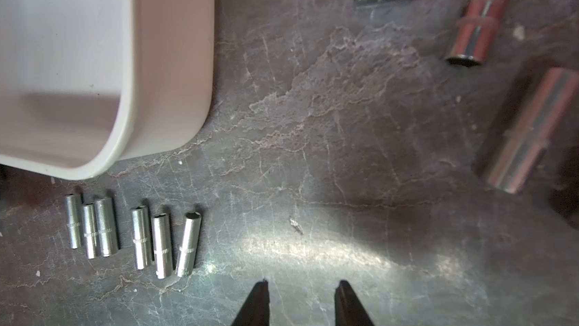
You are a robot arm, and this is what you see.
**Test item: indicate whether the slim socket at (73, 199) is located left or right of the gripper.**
left

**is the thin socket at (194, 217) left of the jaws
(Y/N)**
Y

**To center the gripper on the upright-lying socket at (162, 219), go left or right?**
left

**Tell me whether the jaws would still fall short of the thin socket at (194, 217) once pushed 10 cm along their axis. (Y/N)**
N

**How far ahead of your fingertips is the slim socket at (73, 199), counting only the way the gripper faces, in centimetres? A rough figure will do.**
approximately 12 cm

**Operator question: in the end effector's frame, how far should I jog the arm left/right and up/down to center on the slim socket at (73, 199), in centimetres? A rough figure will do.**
left: 21 cm, then down: 4 cm

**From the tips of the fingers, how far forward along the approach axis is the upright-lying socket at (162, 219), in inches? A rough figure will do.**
approximately 3 in

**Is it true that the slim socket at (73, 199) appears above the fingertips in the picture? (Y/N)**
Y

